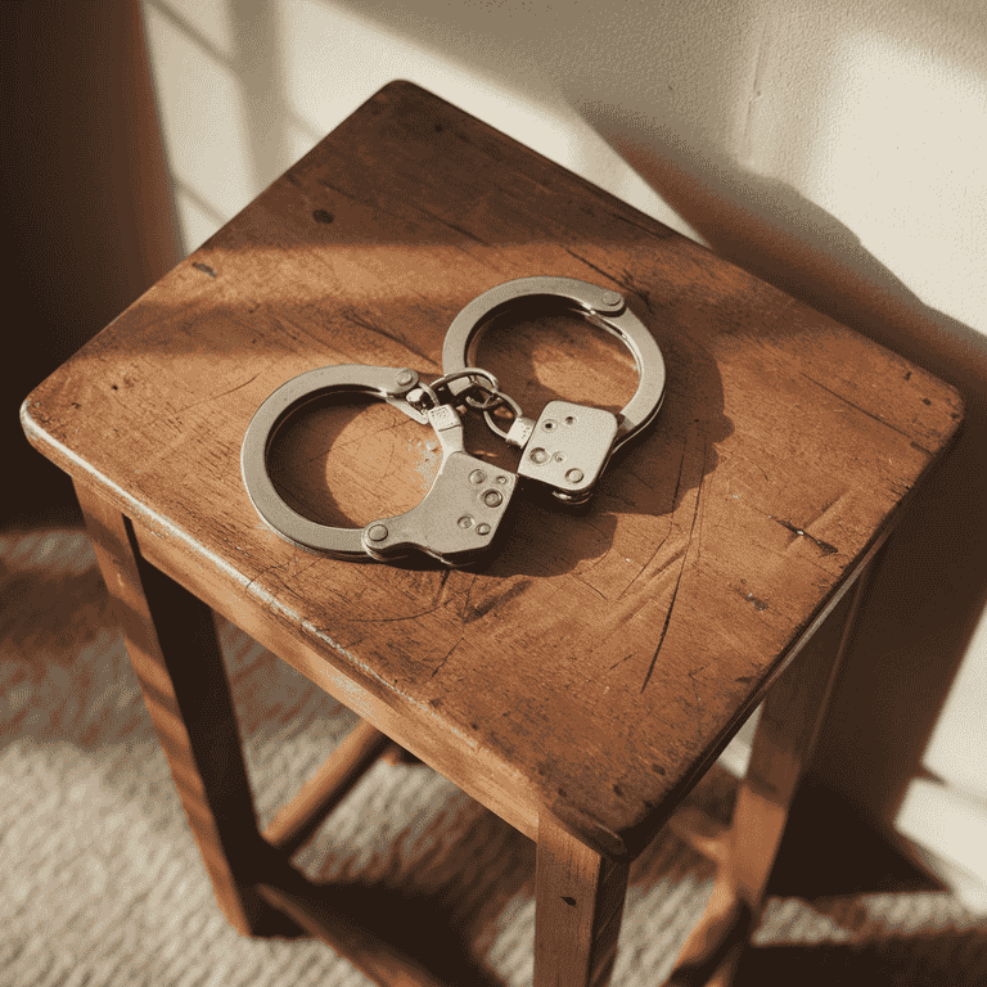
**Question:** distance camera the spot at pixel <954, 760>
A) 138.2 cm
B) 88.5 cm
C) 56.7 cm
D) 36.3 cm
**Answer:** B

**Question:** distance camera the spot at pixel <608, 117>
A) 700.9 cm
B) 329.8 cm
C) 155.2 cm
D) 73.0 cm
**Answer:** D

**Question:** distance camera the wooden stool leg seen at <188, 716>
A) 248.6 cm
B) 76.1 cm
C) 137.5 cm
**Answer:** B

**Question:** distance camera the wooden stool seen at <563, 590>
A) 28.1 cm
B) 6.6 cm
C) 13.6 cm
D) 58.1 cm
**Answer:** D

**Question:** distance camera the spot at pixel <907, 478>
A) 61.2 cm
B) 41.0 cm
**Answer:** A

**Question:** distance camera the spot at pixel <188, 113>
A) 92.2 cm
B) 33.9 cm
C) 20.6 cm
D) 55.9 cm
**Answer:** A

